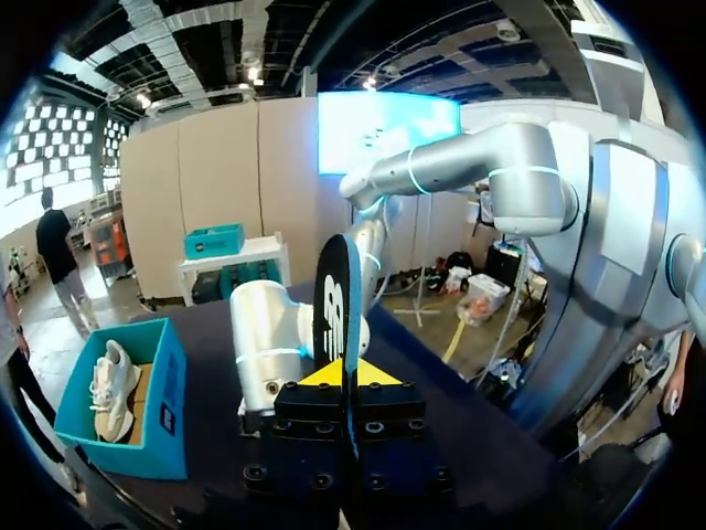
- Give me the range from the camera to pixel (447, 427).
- Its depth is about 0.367 metres.
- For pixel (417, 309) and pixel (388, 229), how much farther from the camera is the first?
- Something like 1.543 metres.
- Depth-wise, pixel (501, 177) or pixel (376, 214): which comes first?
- Pixel (501, 177) is nearer the lens.
